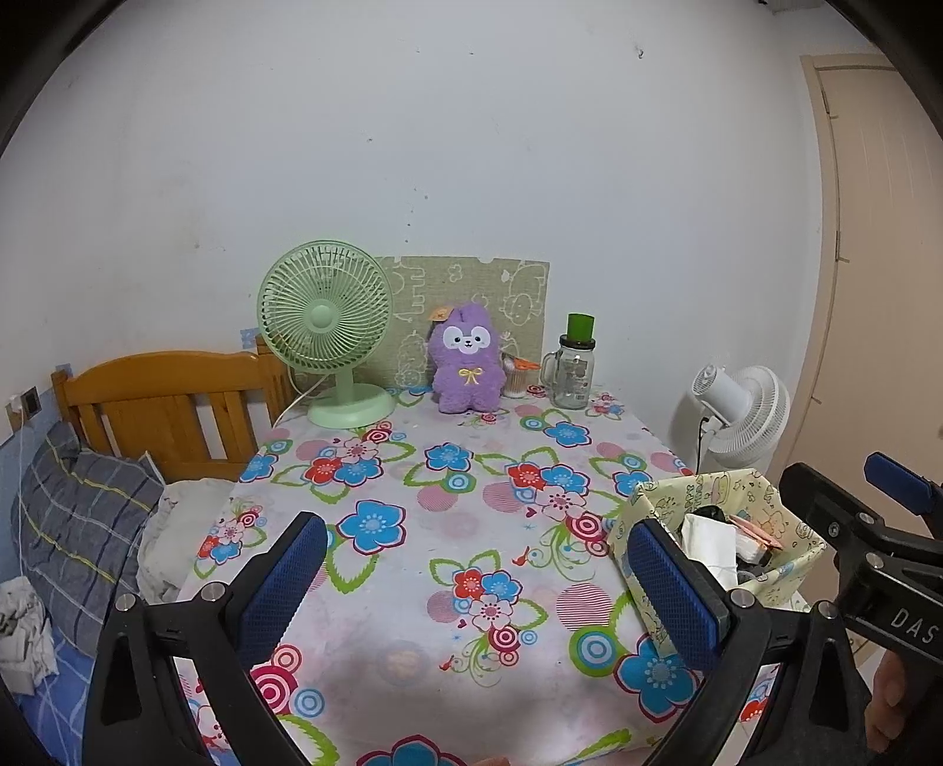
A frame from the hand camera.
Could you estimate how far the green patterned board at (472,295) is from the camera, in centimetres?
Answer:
about 73.2 cm
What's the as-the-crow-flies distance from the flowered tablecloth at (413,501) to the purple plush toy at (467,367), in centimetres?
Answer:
about 29.9 cm
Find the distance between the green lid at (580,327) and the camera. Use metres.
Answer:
about 0.656 m
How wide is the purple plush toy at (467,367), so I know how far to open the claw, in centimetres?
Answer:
about 12.6 cm
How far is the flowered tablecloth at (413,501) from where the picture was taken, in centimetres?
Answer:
about 44.9 cm
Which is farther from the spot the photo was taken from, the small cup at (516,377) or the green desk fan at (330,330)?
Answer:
the small cup
